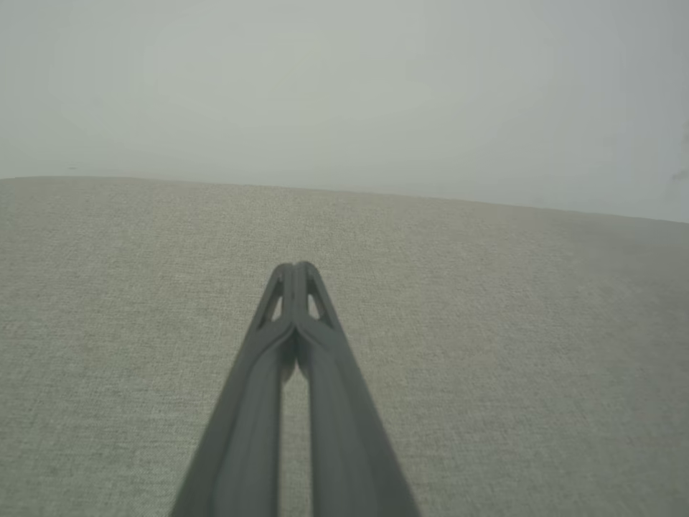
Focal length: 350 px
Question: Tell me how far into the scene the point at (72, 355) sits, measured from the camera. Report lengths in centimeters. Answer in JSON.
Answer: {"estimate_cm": 18.9}

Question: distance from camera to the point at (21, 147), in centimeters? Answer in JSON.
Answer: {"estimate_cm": 51.5}

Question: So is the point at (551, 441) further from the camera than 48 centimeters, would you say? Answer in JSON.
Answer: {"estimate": false}

